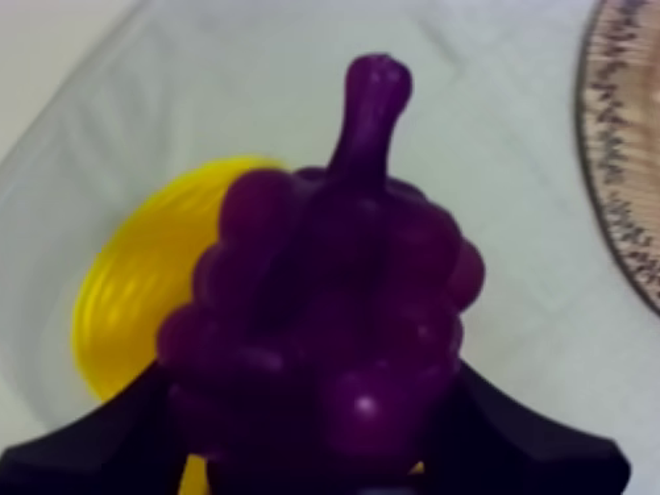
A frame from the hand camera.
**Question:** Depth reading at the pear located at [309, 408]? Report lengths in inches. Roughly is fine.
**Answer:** I can't spot any pear.

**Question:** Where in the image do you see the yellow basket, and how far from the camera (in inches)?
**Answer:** [128, 310], 13 inches

